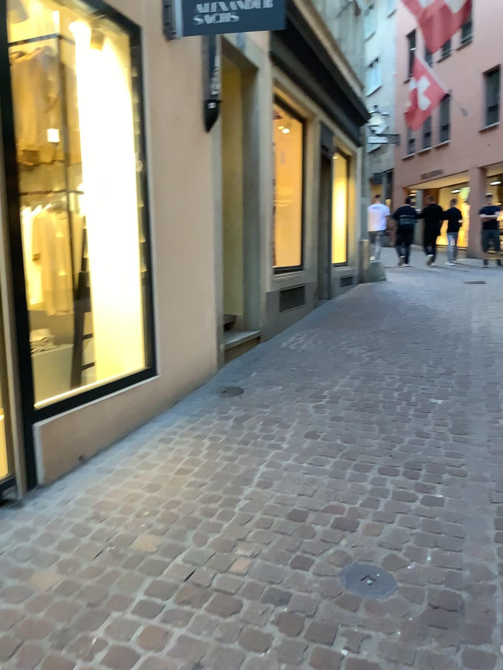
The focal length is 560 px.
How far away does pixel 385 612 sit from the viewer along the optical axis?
5.92 feet

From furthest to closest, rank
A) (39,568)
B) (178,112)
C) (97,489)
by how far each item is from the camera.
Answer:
(178,112), (97,489), (39,568)

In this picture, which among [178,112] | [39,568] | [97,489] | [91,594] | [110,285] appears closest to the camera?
[91,594]

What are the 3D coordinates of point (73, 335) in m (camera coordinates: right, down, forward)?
(-1.22, 0.05, 3.84)

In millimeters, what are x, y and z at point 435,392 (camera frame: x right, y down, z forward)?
(1332, 470, 4031)

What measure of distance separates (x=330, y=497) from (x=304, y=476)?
25cm

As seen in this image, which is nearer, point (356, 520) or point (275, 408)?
point (356, 520)

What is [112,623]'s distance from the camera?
1758 millimetres

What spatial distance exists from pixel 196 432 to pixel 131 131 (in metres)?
1.94

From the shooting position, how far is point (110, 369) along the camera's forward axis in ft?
12.5

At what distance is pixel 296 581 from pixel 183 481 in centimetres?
95

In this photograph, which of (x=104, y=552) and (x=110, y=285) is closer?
(x=104, y=552)

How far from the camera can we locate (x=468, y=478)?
8.85 feet

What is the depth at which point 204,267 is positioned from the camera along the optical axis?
4.53 meters

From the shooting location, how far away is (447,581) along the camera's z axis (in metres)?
1.96

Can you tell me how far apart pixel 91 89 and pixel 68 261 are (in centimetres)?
129

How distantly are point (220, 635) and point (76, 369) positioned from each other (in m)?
2.55

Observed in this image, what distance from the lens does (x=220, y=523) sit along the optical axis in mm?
2359

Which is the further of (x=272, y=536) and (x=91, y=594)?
(x=272, y=536)

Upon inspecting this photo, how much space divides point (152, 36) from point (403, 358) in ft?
10.7

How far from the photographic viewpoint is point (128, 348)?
148 inches

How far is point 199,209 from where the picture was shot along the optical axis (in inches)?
171

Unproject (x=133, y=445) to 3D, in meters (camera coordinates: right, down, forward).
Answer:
(-0.68, 0.68, 3.23)
